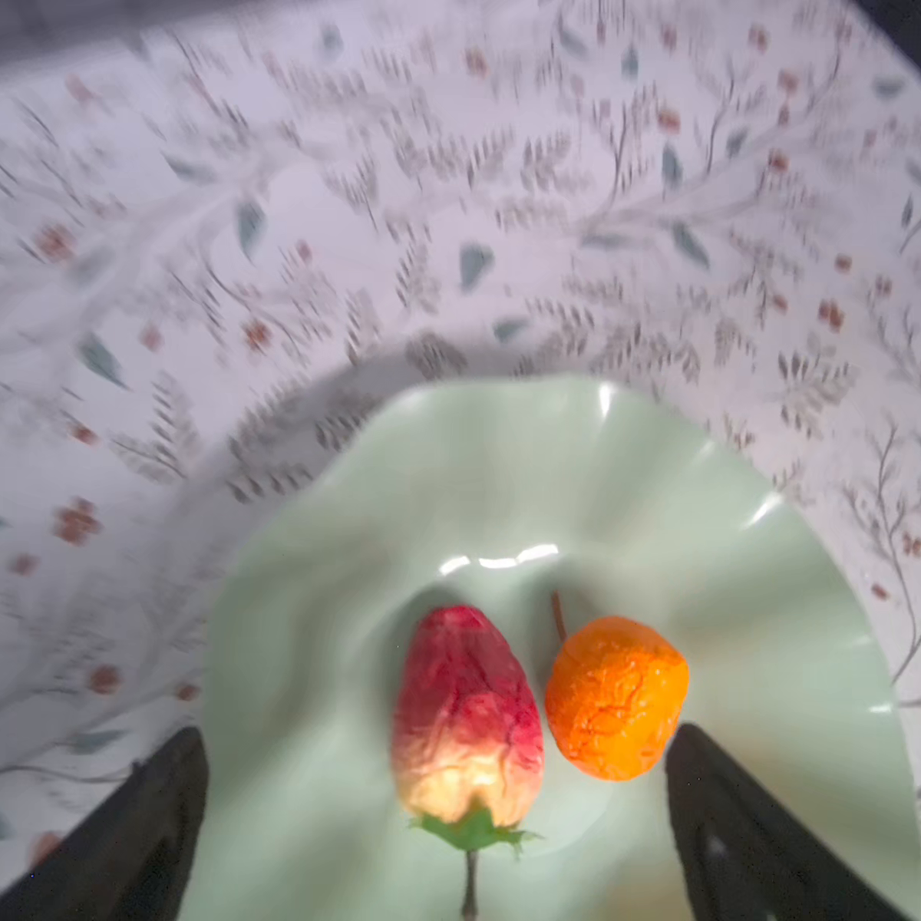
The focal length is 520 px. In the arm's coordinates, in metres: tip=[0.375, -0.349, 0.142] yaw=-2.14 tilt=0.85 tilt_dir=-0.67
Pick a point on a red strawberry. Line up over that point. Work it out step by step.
Red strawberry: at (467, 711)
Going straight down, the gripper lands at: (403, 725)
Gap right in the picture ~ 0.020 m
Gap up in the picture ~ 0.004 m
Picture right, in the arm's axes = (cos(yaw), sin(yaw)) = (cos(-2.14), sin(-2.14)) = (-0.539, -0.842)
Picture up, in the arm's axes = (-sin(yaw), cos(yaw)) = (0.842, -0.539)
Move = gap right * picture right + gap up * picture up = 0.020 * (-0.539, -0.842) + 0.004 * (0.842, -0.539) = (-0.007, -0.019) m
Goal = tip + move = (0.375, -0.349) + (-0.007, -0.019) = (0.368, -0.368) m
Length of the move = sqrt((-0.007)**2 + (-0.019)**2) = 0.02025 m
Lined up before moving (within 0.02 m)? 0.02025 >= 0.02, so no
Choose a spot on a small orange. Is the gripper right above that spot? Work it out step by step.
Small orange: at (615, 697)
Going straight down, the gripper lands at: (403, 725)
Gap right in the picture ~ 0.070 m
Gap up in the picture ~ 0.007 m
Picture right, in the arm's axes = (cos(yaw), sin(yaw)) = (cos(-2.14), sin(-2.14)) = (-0.539, -0.842)
Picture up, in the arm's axes = (-sin(yaw), cos(yaw)) = (0.842, -0.539)
Move = gap right * picture right + gap up * picture up = 0.070 * (-0.539, -0.842) + 0.007 * (0.842, -0.539) = (-0.032, -0.063) m
Goal = tip + move = (0.375, -0.349) + (-0.032, -0.063) = (0.343, -0.412) m
Length of the move = sqrt((-0.032)**2 + (-0.063)**2) = 0.071 m
Lined up (within 0.02 m)? 0.071 >= 0.02, so no
